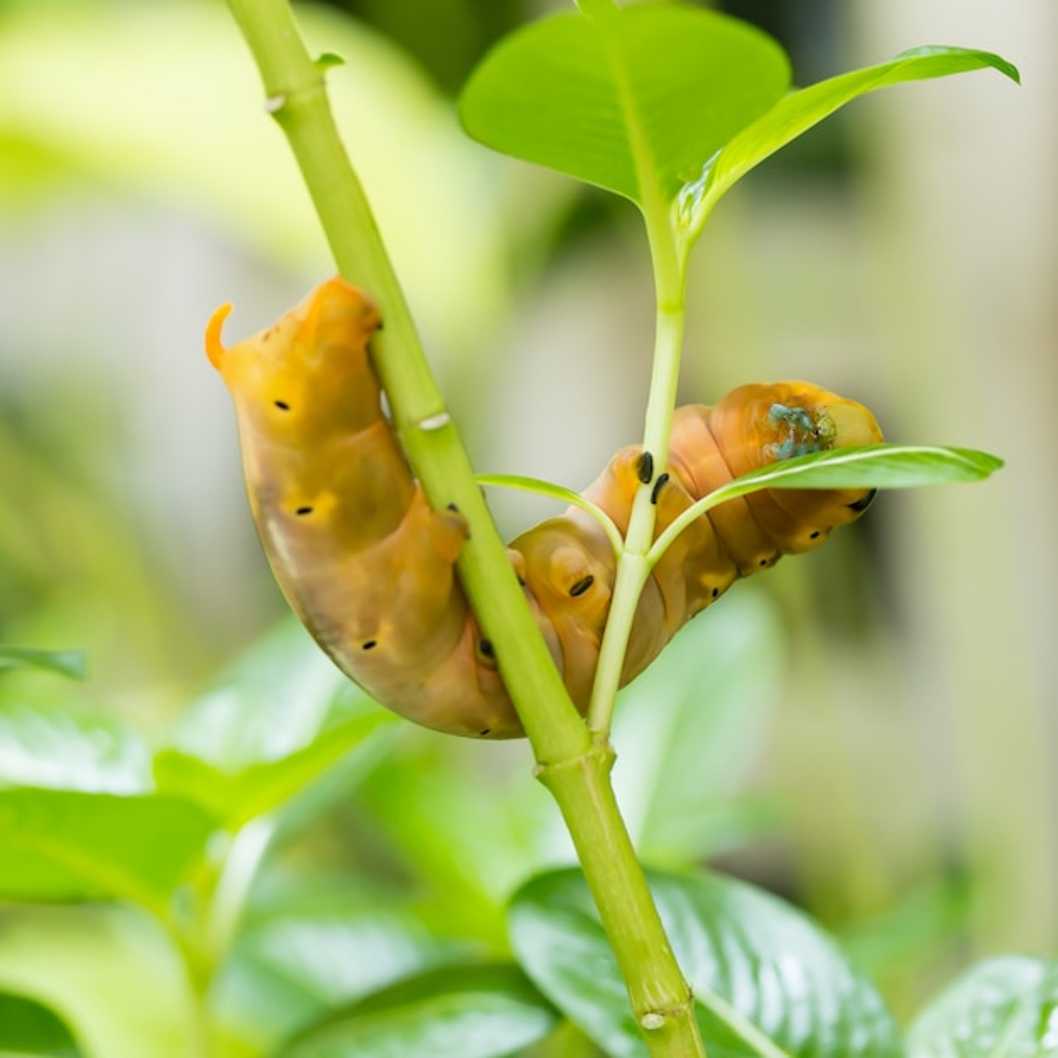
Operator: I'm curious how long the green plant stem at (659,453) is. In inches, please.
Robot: 2
